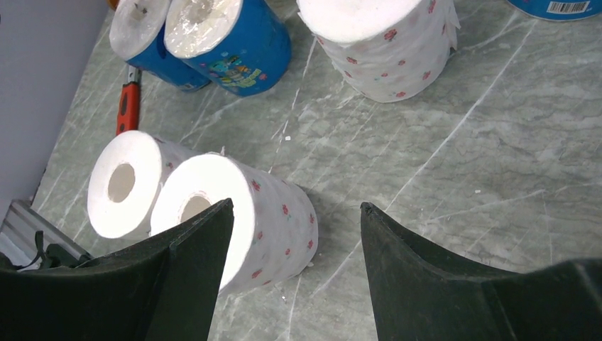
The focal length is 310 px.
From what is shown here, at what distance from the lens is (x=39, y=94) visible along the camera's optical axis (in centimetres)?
60.6

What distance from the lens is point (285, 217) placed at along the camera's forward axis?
26.6 cm

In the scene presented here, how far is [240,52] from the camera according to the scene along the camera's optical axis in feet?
1.054

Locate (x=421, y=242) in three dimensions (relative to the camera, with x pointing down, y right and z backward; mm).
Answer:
(22, 35, -93)

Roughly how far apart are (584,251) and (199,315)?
0.270 m

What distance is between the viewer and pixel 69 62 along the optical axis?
0.635 m

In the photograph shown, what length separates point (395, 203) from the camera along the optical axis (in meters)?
0.292

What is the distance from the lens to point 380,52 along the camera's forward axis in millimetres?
230

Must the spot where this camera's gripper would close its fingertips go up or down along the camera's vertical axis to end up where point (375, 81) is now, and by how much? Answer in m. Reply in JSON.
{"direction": "up", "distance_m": 0.097}

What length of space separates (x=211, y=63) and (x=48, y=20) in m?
0.513

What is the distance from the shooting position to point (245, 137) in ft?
1.276

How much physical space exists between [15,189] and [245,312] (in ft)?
1.958

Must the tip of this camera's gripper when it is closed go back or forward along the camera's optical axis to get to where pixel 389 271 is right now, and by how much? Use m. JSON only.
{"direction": "back", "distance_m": 0.055}

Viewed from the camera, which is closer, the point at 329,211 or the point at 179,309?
the point at 179,309

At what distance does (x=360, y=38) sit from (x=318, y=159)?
0.490ft

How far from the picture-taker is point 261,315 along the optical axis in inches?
12.91

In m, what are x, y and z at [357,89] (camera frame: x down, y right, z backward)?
(-0.081, 0.052, -0.313)

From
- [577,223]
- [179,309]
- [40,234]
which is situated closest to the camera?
[179,309]

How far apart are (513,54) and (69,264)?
2.072 ft

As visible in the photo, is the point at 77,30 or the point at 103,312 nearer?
the point at 103,312

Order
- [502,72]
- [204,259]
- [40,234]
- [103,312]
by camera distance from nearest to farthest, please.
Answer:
[103,312], [204,259], [502,72], [40,234]

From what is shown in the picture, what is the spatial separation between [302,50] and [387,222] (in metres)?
0.317

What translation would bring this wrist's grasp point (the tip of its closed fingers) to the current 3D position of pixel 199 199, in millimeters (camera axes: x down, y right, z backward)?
(6, -80, -98)

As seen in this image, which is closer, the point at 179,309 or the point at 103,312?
the point at 103,312

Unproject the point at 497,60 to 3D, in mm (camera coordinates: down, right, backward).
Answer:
(-99, 174, -278)

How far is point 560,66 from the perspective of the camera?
0.839 feet

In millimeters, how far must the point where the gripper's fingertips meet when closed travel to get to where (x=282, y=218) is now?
113
